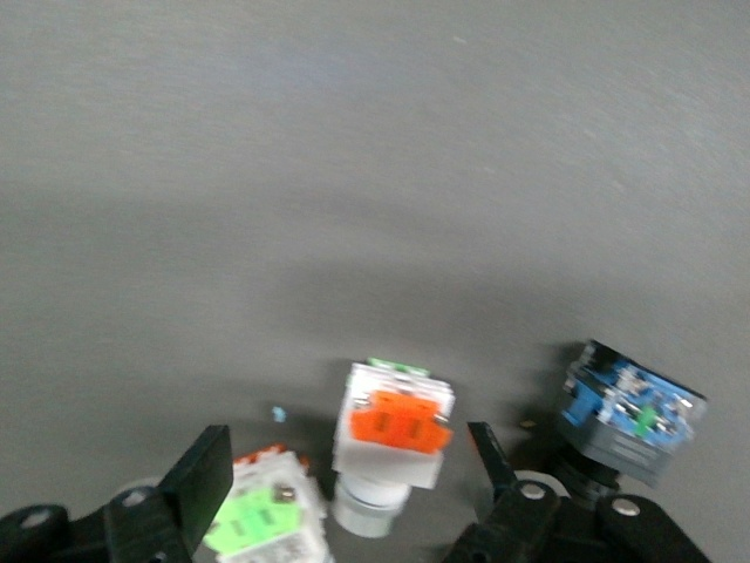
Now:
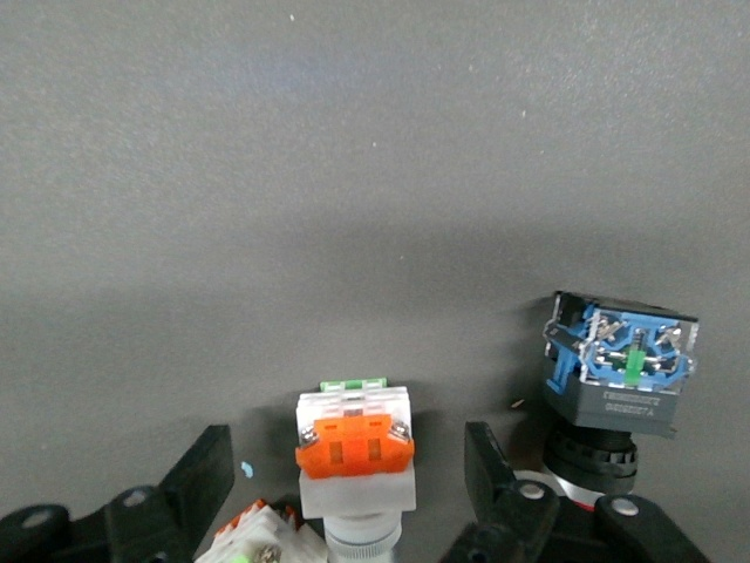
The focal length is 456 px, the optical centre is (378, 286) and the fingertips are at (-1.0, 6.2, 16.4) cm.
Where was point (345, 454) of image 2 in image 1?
[390, 426]
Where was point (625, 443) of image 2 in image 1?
[611, 481]
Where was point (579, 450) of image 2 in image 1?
[576, 476]
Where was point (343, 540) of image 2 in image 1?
[356, 496]
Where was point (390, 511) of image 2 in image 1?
[406, 484]
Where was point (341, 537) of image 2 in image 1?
[355, 494]
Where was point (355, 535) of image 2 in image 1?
[368, 495]
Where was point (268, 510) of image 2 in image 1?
[291, 455]
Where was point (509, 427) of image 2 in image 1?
[515, 440]
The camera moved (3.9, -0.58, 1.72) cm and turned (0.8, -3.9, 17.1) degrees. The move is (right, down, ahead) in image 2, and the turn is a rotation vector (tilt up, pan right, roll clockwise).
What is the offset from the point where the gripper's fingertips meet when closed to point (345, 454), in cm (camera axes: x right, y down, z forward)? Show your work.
Same point in image 1: (390, 426)
Lens distortion: small
With the camera's turn undone = (390, 426) rotated by (-0.8, 3.9, -17.1) degrees = (463, 419)
Shift in x = 463 − 345 = 118 px
Pixels from centre = 463 − 378 = 85 px
Depth = (focal length × move right − pixels from centre × move ahead) / shift = (456 × 3.9 − 85 × 1.72) / 118 = (1778.4 − 146.2) / 118 = 1632.2 / 118 = 13.8 cm
Right of the camera = (x − centre x) × depth / focal length = (345 − 378) × 13.8 / 456 = -1.0 cm
Down from the camera = (y − centre y) × depth / focal length = (454 − 286) × 13.8 / 456 = 5.1 cm
Offset = (right, down, depth) − fingertips = (-1.0, 5.1, 13.8) − (-1.0, 6.2, 16.4) = (0.0, -1.1, -2.6) cm
If I closed now, would that point be between the fingertips? maybe
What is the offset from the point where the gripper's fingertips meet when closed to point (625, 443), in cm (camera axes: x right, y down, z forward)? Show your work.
Same point in image 1: (611, 481)
Lens distortion: small
With the camera's turn undone = (611, 481) rotated by (-0.8, 3.9, -17.1) degrees = (704, 411)
Shift in x = 704 − 625 = 79 px
Pixels from centre = 704 − 378 = 326 px
Depth = (focal length × move right − pixels from centre × move ahead) / shift = (456 × 3.9 − 326 × 1.72) / 79 = (1778.4 − 560.72) / 79 = 1217.68 / 79 = 15.4 cm
Right of the camera = (x − centre x) × depth / focal length = (625 − 378) × 15.4 / 456 = 8.3 cm
Down from the camera = (y − centre y) × depth / focal length = (443 − 286) × 15.4 / 456 = 5.3 cm
Offset = (right, down, depth) − fingertips = (8.3, 5.3, 15.4) − (-1.0, 6.2, 16.4) = (9.3, -0.9, -1.0) cm
If I closed now, would that point be between the fingertips? no
